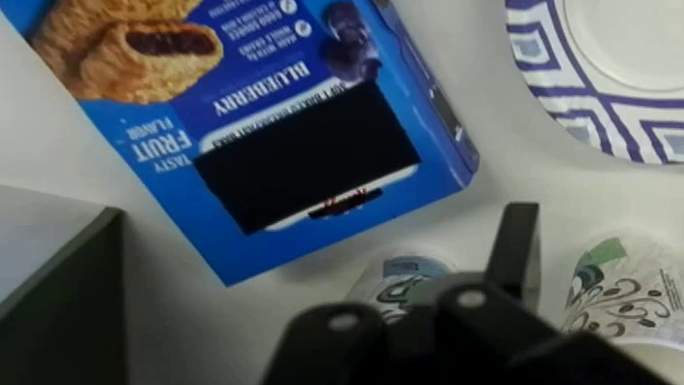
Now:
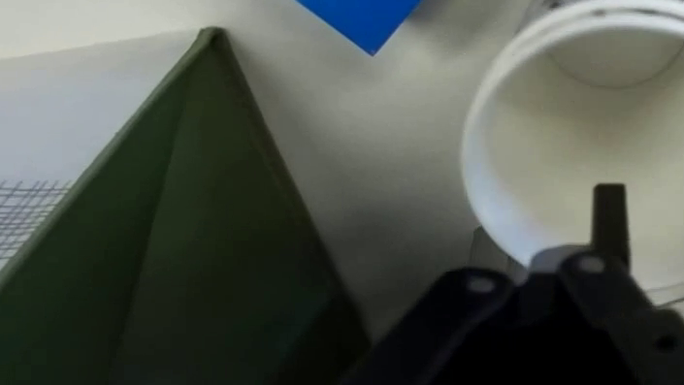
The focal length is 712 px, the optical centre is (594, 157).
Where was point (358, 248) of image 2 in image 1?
[155, 383]
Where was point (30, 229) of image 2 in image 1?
out of view
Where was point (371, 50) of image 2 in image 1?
[228, 284]
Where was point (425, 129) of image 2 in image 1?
[248, 320]
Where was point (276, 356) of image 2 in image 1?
out of view
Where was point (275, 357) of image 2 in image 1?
out of view
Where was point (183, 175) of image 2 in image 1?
[45, 318]
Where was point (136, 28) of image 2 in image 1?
[55, 188]
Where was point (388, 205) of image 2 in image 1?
[195, 361]
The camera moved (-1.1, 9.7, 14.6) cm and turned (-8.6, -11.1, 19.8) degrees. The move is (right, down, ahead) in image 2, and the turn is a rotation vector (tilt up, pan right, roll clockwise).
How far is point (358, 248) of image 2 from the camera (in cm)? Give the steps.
Same point in image 1: (155, 383)
Lens distortion: small
Corrected for the turn = (155, 383) rotated by (8.6, 11.1, -19.8) degrees = (409, 354)
Shift in y = 354 - 248 = 106 px
Pixels from centre = 354 - 157 = 197 px
Depth = (focal length * move down - pixels from centre * move ahead) / shift = (712 * 9.7 - 197 * 14.6) / 106 = (6906.4 - 2876.2) / 106 = 4030.2 / 106 = 38.0 cm
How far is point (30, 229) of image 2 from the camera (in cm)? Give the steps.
Same point in image 1: out of view, so can't triangulate
Depth by eye ≈ 21.3 cm
